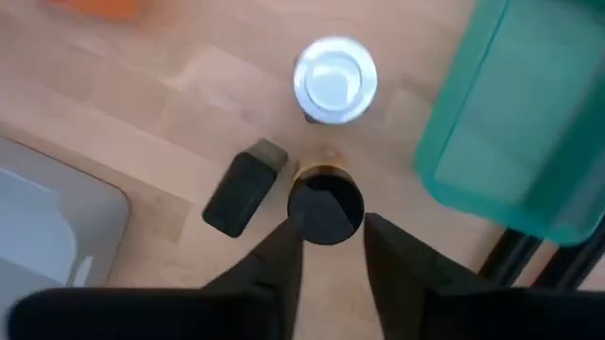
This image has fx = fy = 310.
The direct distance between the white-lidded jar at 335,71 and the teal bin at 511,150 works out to 205 mm.
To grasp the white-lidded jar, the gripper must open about 43 mm.
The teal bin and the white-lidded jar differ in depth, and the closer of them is the white-lidded jar.
